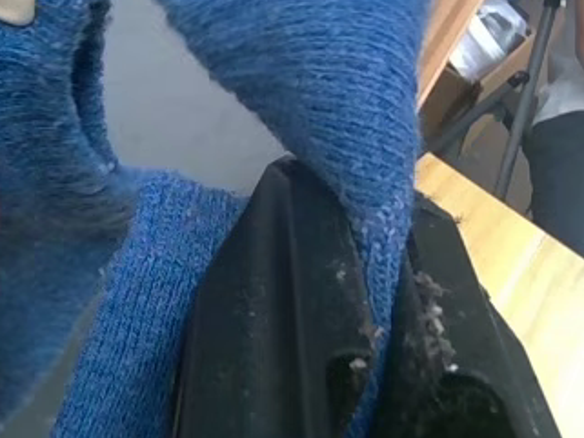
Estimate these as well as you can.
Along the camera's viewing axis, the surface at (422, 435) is 2.6 inches out.
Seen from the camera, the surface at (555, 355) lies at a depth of 18.6 inches.
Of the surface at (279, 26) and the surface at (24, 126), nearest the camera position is the surface at (279, 26).
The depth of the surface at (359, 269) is 2.7 inches.
